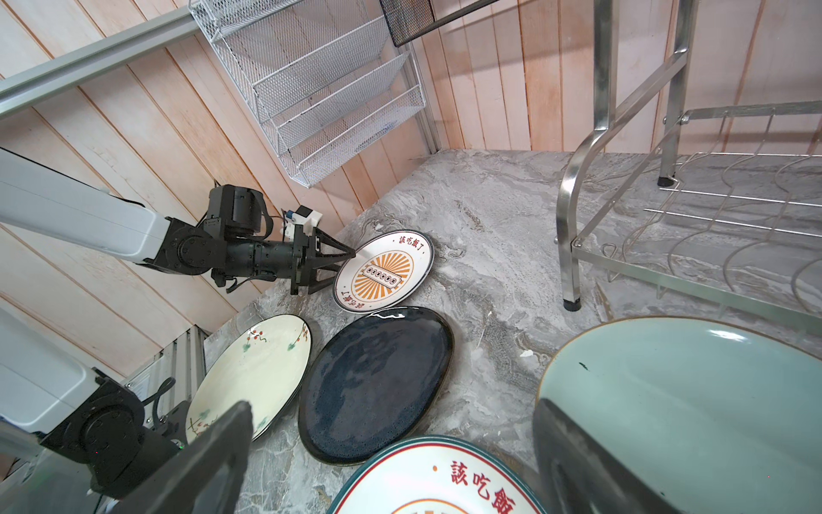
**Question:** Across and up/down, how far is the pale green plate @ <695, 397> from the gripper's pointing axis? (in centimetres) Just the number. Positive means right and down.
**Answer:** 22.4, 9.8

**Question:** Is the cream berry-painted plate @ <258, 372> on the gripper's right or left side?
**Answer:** left

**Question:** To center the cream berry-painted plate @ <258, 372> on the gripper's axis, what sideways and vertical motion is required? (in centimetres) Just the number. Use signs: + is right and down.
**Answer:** -21.0, 25.7

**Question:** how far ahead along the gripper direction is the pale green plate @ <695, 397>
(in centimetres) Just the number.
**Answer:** 8.7

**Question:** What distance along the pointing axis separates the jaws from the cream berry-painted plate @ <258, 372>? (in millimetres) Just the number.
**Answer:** 252

